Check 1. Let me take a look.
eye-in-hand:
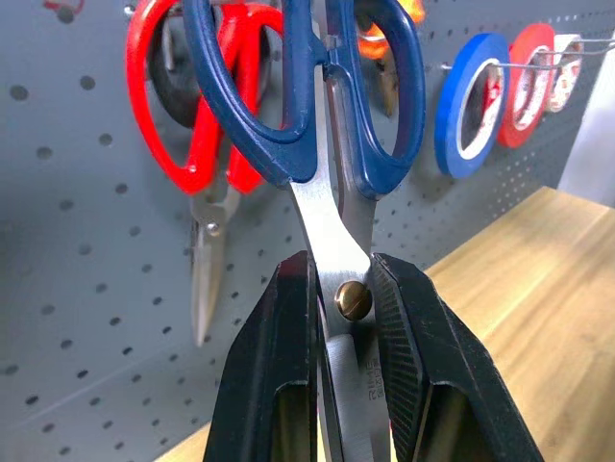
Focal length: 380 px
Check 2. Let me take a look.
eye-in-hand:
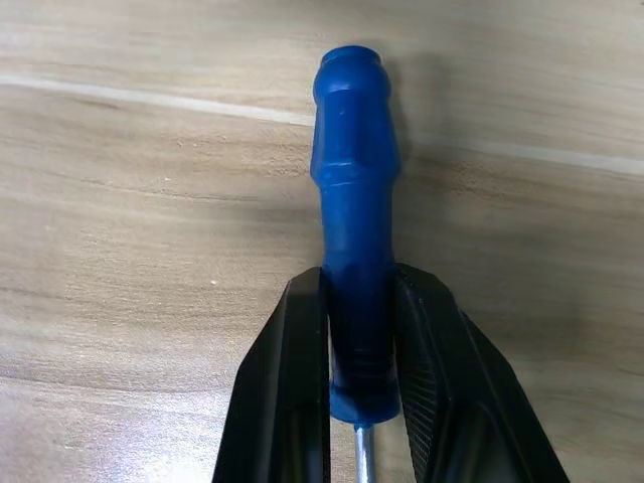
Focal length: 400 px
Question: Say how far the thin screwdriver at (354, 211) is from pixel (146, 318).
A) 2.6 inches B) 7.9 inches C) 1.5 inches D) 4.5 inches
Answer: A

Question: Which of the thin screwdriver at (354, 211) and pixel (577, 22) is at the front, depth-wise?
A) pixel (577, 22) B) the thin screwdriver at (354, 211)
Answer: B

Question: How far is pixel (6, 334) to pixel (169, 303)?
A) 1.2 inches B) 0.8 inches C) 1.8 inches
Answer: C

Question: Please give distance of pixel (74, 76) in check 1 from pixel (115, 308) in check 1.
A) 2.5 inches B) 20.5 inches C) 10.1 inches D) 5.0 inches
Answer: D

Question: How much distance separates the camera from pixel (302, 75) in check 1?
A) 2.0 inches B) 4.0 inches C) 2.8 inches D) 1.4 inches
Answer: B

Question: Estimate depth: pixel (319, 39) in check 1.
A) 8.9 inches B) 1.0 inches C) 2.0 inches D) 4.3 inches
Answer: D

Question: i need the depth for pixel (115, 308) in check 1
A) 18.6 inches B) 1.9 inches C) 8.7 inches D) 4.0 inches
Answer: C

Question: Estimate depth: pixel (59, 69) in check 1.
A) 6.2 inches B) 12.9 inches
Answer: A

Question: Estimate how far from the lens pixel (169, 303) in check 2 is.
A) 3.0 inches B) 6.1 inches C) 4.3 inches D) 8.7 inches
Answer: C

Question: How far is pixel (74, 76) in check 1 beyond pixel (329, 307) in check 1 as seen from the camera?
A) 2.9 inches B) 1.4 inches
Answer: A

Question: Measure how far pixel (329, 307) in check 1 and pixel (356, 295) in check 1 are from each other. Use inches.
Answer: 0.3 inches.

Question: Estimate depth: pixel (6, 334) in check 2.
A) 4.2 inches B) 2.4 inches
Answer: A

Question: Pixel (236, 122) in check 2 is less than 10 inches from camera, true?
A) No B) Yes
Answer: B

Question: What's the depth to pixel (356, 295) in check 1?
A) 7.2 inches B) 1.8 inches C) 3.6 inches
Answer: C

